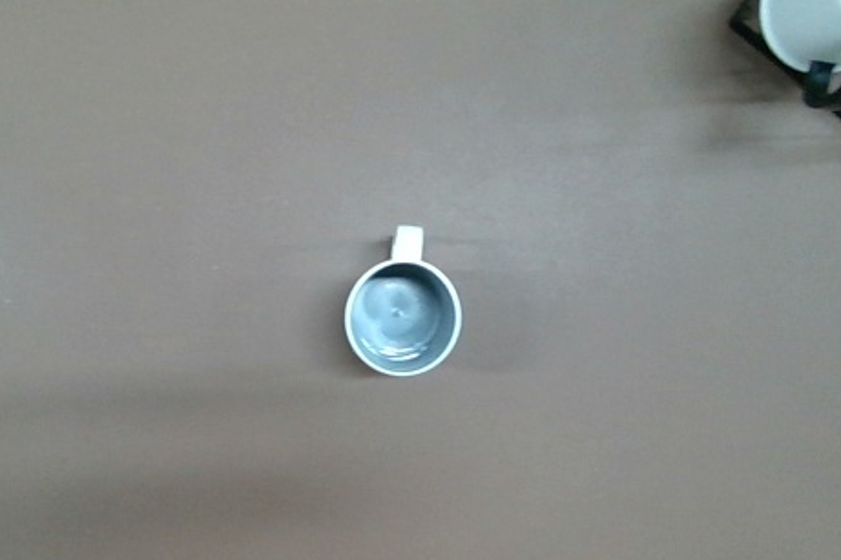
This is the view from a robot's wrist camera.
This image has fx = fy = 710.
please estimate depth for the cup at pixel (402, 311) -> about 60.4 centimeters
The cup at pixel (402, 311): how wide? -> about 9.5 centimeters
